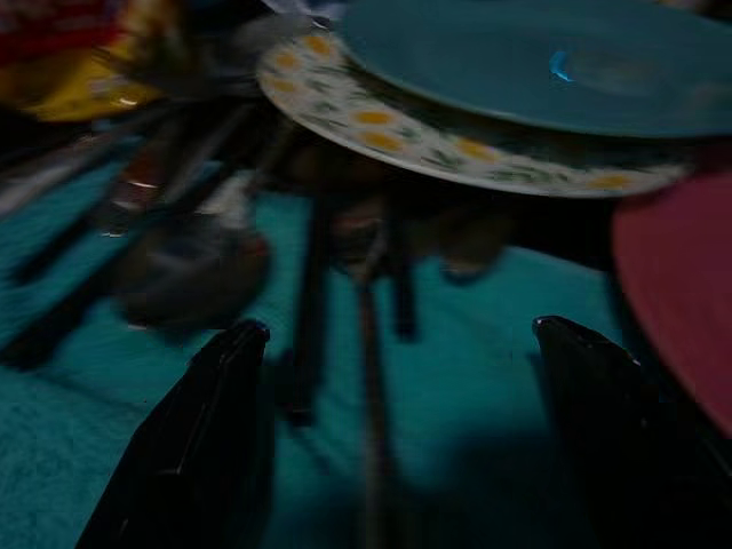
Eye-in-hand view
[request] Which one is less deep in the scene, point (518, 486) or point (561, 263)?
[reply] point (518, 486)
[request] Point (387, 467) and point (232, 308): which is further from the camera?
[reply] point (232, 308)
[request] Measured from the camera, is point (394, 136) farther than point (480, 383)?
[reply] Yep
